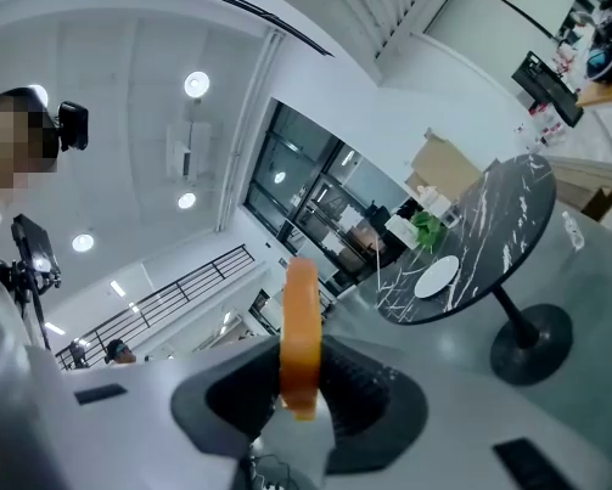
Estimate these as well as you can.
depth at pixel (251, 314) - 6.8 meters.
depth of pixel (434, 307) - 0.4 meters.
camera-to-pixel (214, 217) distance - 6.0 meters.
pixel (381, 246) distance from viewpoint - 2.8 meters.
pixel (278, 254) camera distance - 5.4 meters.
pixel (329, 201) camera distance - 4.3 meters.
camera-to-pixel (304, 224) distance - 4.9 meters.
